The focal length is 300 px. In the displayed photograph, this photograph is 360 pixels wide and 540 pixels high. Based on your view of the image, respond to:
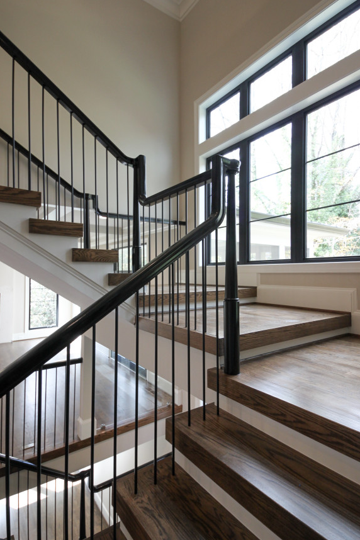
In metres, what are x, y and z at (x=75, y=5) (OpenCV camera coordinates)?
(-1.36, -3.47, 3.82)

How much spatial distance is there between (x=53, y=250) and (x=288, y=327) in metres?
1.78

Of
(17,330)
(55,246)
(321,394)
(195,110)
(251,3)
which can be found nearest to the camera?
(321,394)

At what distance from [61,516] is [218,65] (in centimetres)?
759

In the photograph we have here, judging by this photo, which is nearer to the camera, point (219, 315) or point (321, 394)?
point (321, 394)

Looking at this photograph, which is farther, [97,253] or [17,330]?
[17,330]

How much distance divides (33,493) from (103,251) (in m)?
5.87

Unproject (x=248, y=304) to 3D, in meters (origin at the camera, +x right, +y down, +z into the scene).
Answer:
(0.77, 0.38, 3.29)

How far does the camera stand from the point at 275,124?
10.8ft

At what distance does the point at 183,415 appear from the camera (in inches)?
61.2

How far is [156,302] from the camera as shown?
1572 mm

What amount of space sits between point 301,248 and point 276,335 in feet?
4.66

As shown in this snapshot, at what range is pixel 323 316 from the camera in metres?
2.36

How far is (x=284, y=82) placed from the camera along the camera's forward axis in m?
3.23

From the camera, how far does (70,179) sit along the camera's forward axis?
3.66m

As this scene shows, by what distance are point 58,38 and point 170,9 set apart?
1988 millimetres

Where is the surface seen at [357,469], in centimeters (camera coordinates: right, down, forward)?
(60, 68, 102)

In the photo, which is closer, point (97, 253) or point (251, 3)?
point (97, 253)

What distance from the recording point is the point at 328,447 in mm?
1080

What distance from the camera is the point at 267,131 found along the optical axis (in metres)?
3.43

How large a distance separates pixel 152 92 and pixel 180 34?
1.22 meters

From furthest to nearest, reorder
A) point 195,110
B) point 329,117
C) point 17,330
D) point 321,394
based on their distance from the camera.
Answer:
1. point 17,330
2. point 195,110
3. point 329,117
4. point 321,394

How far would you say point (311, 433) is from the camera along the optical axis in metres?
1.12
